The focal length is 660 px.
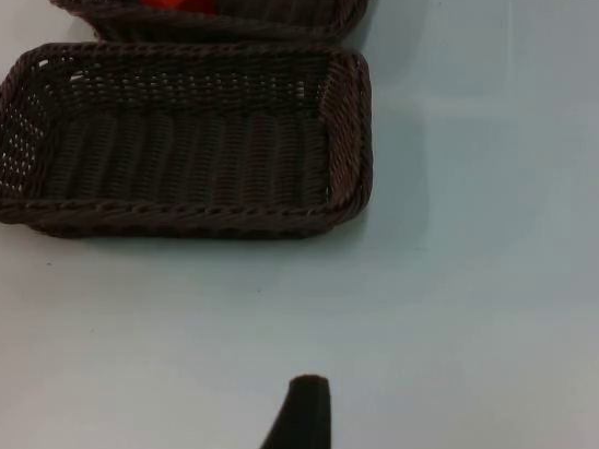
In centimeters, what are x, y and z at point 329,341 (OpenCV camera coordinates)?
(2.0, 7.9, 44.5)

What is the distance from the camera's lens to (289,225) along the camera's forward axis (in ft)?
1.468

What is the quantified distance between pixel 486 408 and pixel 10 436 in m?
0.293

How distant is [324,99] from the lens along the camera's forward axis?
0.569 metres

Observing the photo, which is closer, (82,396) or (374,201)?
(82,396)

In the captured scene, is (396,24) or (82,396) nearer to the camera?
(82,396)

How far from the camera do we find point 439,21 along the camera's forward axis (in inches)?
27.00

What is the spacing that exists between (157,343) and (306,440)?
0.377m

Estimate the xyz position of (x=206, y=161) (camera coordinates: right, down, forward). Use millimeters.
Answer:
(-76, -52, 547)

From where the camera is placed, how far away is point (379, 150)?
0.565m

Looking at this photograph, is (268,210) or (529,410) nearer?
(529,410)

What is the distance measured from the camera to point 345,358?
1.429 feet

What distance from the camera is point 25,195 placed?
0.517 m

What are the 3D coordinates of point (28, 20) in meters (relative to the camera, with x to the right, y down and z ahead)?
(-0.285, -0.215, 0.717)

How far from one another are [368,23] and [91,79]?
285 mm

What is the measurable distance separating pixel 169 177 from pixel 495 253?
25.9 cm

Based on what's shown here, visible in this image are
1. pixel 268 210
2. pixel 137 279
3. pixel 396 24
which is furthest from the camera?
pixel 396 24

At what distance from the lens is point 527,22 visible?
67.7 cm

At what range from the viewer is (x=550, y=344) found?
1.427 ft

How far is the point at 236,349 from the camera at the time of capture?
0.444 meters

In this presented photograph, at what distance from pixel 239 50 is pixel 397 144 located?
153 mm

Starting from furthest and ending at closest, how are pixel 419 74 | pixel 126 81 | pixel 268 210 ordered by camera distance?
pixel 419 74
pixel 126 81
pixel 268 210

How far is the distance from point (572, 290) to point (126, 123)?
1.252 feet
